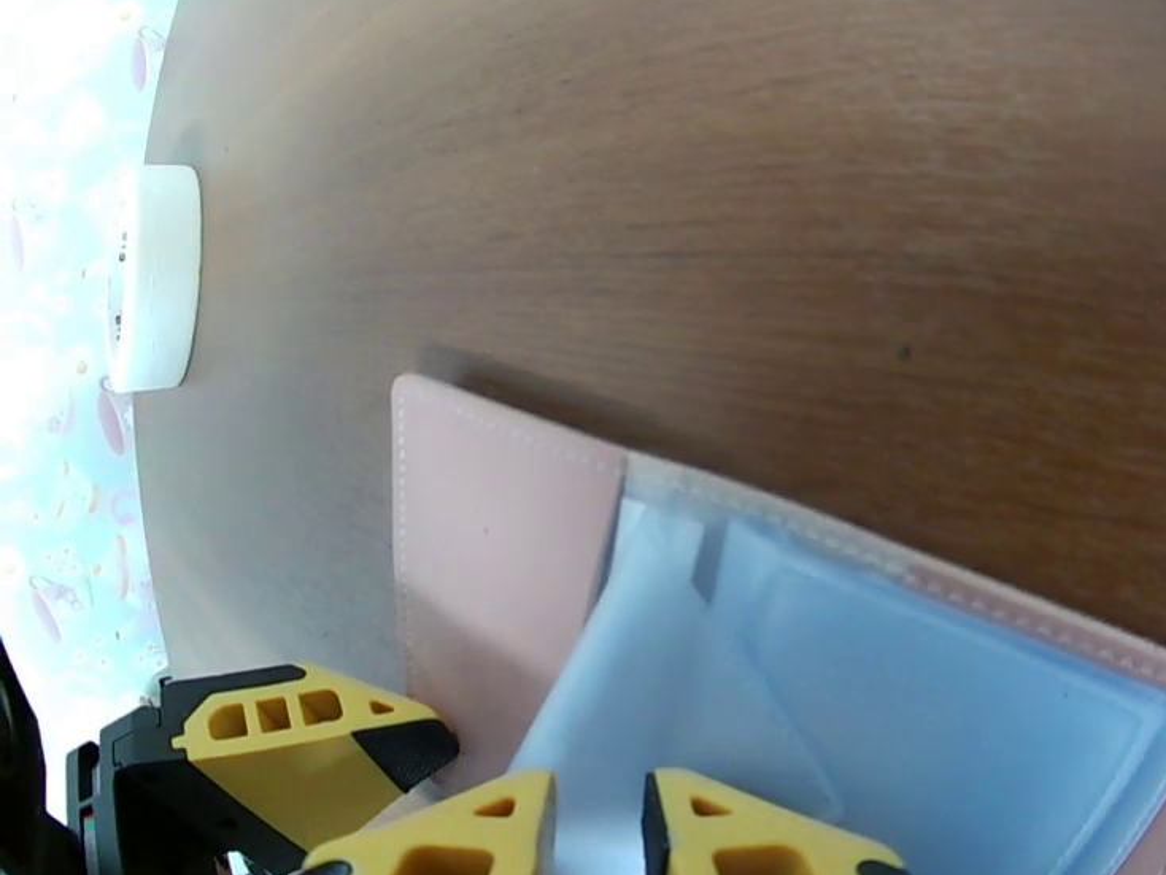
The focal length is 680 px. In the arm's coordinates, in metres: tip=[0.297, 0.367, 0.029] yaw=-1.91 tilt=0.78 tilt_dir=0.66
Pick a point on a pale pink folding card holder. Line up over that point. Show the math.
Pale pink folding card holder: at (505, 497)
Spot straight below the gripper: (678, 750)
Gap right in the picture ≈ -0.039 m
Gap up in the picture ≈ 0.036 m
Picture right, in the arm's axes = (cos(yaw), sin(yaw)) = (cos(-1.91), sin(-1.91)) = (-0.333, -0.943)
Picture up, in the arm's axes = (-sin(yaw), cos(yaw)) = (0.943, -0.333)
Move = gap right × picture right + gap up × picture up = -0.039 × (-0.333, -0.943) + 0.036 × (0.943, -0.333) = (0.047, 0.025) m
Target = tip + move = (0.297, 0.367) + (0.047, 0.025) = (0.344, 0.392) m
Length of the move = √(0.047² + 0.025²) = 0.053 m
Already lined up (within 0.02 m)? 0.053 ≥ 0.02, so no
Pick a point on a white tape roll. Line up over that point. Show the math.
White tape roll: at (151, 286)
Spot straight below the gripper: (678, 750)
Gap right in the picture ≈ -0.252 m
Gap up in the picture ≈ 0.105 m
Picture right, in the arm's axes = (cos(yaw), sin(yaw)) = (cos(-1.91), sin(-1.91)) = (-0.333, -0.943)
Picture up, in the arm's axes = (-sin(yaw), cos(yaw)) = (0.943, -0.333)
Move = gap right × picture right + gap up × picture up = -0.252 × (-0.333, -0.943) + 0.105 × (0.943, -0.333) = (0.183, 0.203) m
Target = tip + move = (0.297, 0.367) + (0.183, 0.203) = (0.480, 0.570) m
Length of the move = √(0.183² + 0.203²) = 0.273 m
Already lined up (within 0.02 m)? 0.273 ≥ 0.02, so no
